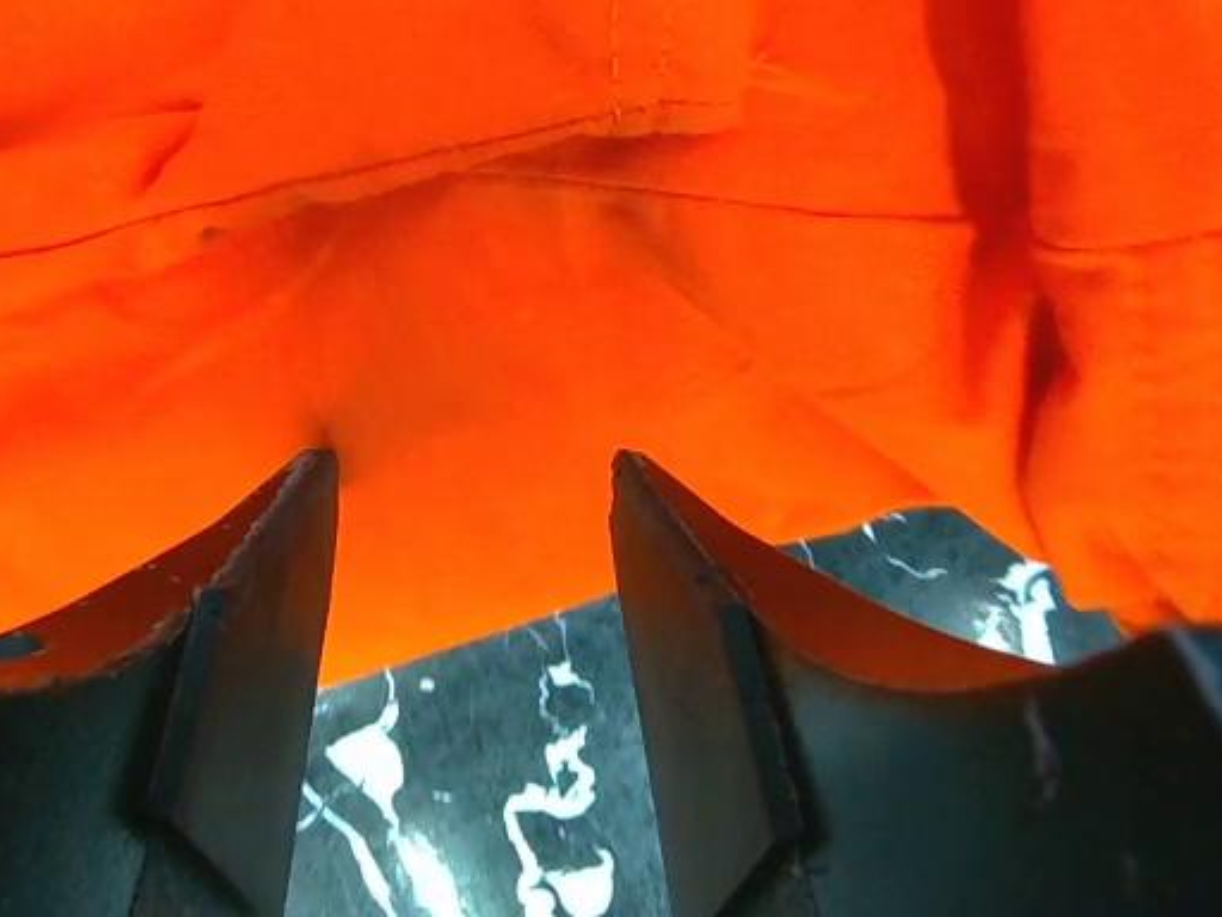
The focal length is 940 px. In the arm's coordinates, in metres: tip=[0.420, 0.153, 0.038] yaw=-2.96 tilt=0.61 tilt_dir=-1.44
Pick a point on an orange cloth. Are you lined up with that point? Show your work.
Orange cloth: pixel (478, 130)
Going straight down, the gripper lands at: (466, 440)
Offset right in the image ≈ 0.002 m
Offset up in the image ≈ 0.054 m
Image right, in the arm's axes = (cos(yaw), sin(yaw)) = (cos(-2.96), sin(-2.96)) = (-0.984, -0.181)
Image up, in the arm's axes = (-sin(yaw), cos(yaw)) = (0.181, -0.984)
Move = offset right × image right + offset up × image up = 0.002 × (-0.984, -0.181) + 0.054 × (0.181, -0.984) = (0.008, -0.053) m
New position = tip + move = (0.420, 0.153) + (0.008, -0.053) = (0.428, 0.100) m
Distance to move = √(0.008² + (-0.053)²) = 0.054 m
Lined up (within 0.02 m)? 0.054 ≥ 0.02, so no
